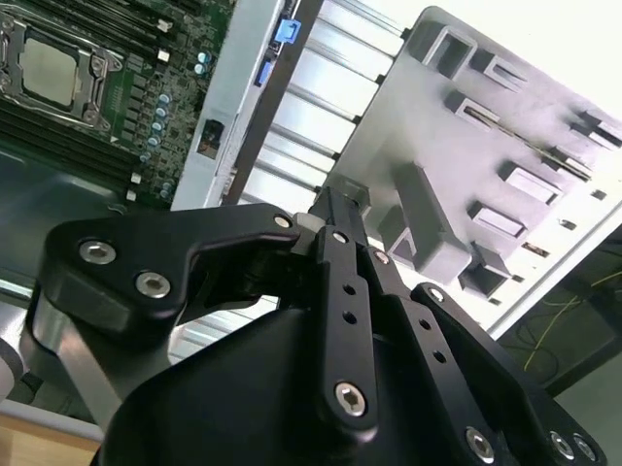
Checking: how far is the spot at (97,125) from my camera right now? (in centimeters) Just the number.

34.1

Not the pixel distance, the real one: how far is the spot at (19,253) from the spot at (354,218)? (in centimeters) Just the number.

26.0

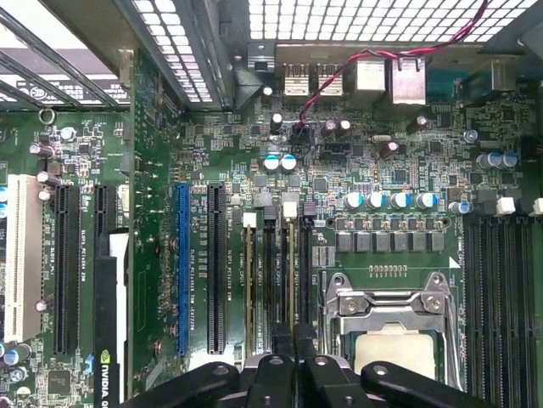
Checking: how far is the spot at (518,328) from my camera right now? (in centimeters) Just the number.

18.8

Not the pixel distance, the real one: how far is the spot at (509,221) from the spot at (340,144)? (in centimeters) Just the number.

10.2

